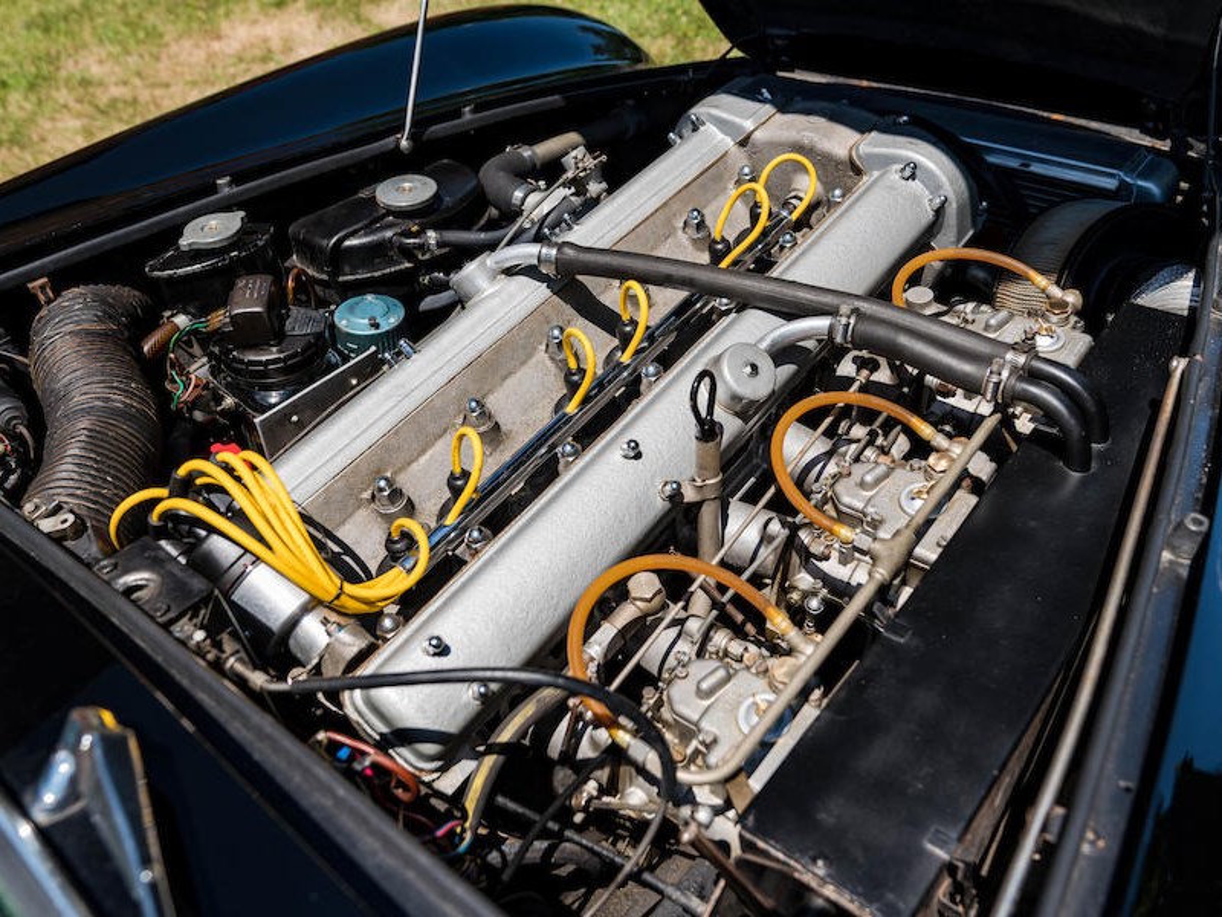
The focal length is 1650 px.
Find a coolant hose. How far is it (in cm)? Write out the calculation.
Pixel: (866, 320)
Opposite edges: (504, 251), (1100, 402)
Size in pixels = √((1100 - 504)² + (402 - 251)²) = 615 px
True size ≈ 48.2 cm
Depth = focal length · true size / size in pixels = 1650 · 48.2 / 615 = 129.3 cm
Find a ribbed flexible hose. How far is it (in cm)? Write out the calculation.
Pixel: (93, 402)
Opposite edges: (90, 286), (106, 549)
Size in pixels = √((106 - 90)² + (549 - 286)²) = 263 px
True size ≈ 23.1 cm
Depth = focal length · true size / size in pixels = 1650 · 23.1 / 263 = 144.9 cm
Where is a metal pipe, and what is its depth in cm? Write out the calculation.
Pixel: (846, 616)
Opposite edges: (706, 784), (999, 414)
Size in pixels = √((999 - 706)² + (784 - 414)²) = 472 px
True size ≈ 33.6 cm
Depth = focal length · true size / size in pixels = 1650 · 33.6 / 472 = 117.5 cm
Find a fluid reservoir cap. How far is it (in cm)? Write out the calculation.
Pixel: (368, 324)
Opposite edges: (335, 332), (405, 314)
Size in pixels = √((405 - 335)² + (332 - 314)²) = 72 px
True size ≈ 6.5 cm
Depth = focal length · true size / size in pixels = 1650 · 6.5 / 72 = 149.0 cm
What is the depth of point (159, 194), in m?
1.62
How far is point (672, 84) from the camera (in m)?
1.88
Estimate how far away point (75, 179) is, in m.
1.68
